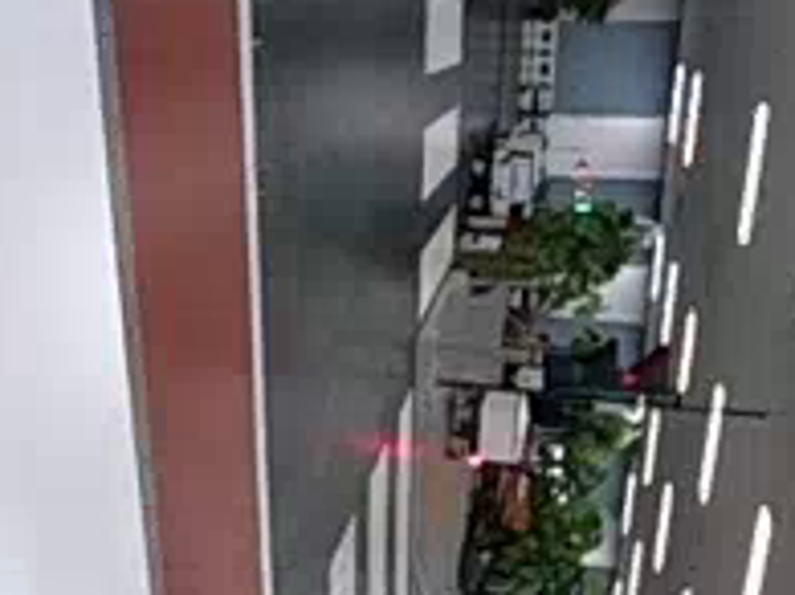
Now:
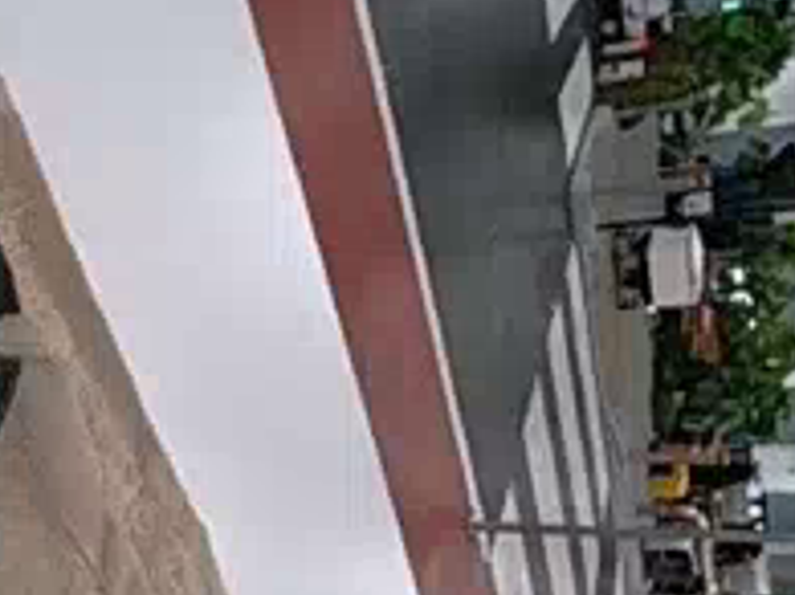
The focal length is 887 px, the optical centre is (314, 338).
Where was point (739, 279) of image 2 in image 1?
[557, 455]
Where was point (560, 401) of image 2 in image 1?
[371, 543]
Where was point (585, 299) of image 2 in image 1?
[413, 444]
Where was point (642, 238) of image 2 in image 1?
[477, 395]
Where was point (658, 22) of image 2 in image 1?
[520, 207]
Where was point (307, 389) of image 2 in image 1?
[90, 478]
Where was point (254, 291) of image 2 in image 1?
[57, 383]
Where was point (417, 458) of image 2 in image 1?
[220, 574]
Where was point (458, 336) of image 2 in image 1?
[283, 460]
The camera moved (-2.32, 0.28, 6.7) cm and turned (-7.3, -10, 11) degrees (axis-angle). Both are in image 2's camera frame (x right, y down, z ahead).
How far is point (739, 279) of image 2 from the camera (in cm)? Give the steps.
Same point in image 1: (557, 455)
Lens distortion: small
With the camera's turn undone = (557, 455) rotated by (7.3, 10, -11) degrees = (739, 279)
Shift in x = 739 - 739 = 0 px, too small to triangulate
Estimated depth ≈ 1164.1 cm
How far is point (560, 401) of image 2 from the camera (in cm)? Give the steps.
Same point in image 1: (371, 543)
Lens distortion: small
With the camera's turn undone = (371, 543) rotated by (7.3, 10, -11) degrees = (554, 402)
Shift in x = 554 - 560 = -6 px, too small to triangulate
Estimated depth ≈ 553.9 cm
